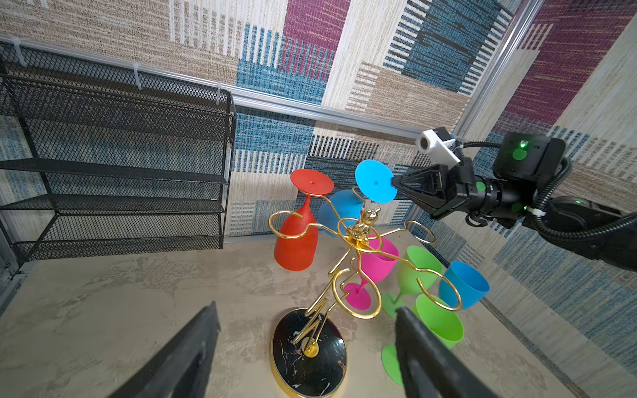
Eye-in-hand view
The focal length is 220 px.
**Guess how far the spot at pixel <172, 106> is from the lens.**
About 40.1cm.

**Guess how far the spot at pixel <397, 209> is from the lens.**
About 93.7cm.

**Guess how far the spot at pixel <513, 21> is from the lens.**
About 65.2cm.

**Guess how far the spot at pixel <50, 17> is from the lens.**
About 34.0cm.

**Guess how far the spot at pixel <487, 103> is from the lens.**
About 74.2cm.

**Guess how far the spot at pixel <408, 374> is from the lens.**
About 8.7cm.

